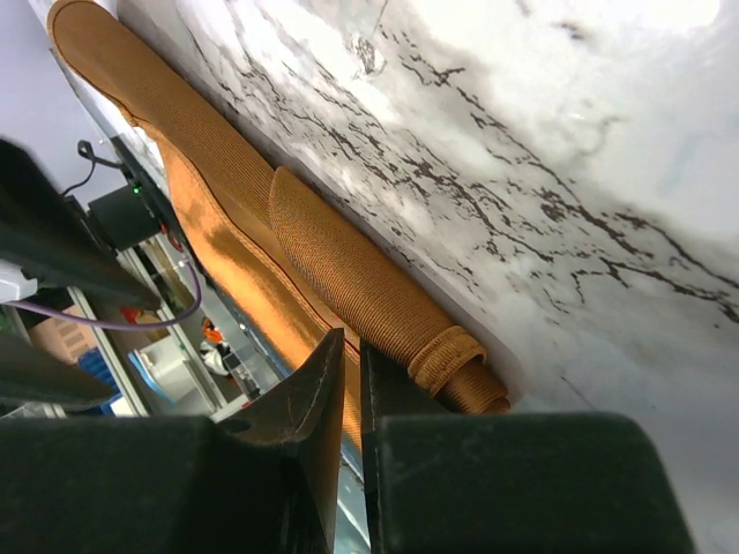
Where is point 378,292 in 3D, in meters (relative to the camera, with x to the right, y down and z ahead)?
(0.001, 0.003, 0.107)

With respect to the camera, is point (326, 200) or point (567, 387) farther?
point (326, 200)

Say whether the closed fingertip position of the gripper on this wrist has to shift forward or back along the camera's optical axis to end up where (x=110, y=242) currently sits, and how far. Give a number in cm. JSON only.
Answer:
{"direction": "forward", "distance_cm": 33.5}

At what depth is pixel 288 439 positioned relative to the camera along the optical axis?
0.06m

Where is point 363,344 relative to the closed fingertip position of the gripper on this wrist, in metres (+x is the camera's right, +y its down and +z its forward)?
(0.004, -0.002, -0.028)

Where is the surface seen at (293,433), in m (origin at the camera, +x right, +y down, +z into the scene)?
(-0.012, 0.024, 0.070)

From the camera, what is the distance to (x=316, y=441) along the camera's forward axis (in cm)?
8.9

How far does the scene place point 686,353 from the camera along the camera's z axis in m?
0.06

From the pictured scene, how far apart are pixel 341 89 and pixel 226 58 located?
0.192 feet

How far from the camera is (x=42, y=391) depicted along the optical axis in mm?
127

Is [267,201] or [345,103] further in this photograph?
[267,201]

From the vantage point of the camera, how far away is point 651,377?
0.07m

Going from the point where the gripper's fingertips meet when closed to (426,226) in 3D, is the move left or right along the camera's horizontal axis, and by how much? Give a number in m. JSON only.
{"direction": "right", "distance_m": 0.017}

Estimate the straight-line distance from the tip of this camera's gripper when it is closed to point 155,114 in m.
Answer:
0.11

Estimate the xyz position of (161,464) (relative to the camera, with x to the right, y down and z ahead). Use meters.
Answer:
(-0.016, 0.014, 0.034)

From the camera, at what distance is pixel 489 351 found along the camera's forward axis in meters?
0.10

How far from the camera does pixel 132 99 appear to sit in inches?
6.87

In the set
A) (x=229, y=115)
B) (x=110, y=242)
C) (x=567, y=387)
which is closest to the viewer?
(x=567, y=387)

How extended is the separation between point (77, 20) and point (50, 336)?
2.61m

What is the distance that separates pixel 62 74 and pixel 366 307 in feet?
2.44

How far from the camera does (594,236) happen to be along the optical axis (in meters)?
0.06

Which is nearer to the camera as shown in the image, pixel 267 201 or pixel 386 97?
pixel 386 97

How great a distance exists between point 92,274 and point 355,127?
86 millimetres

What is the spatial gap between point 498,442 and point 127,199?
542mm

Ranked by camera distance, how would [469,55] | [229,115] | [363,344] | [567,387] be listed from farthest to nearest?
[229,115], [363,344], [567,387], [469,55]

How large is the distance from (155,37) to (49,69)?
603 mm

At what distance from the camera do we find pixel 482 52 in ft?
0.19
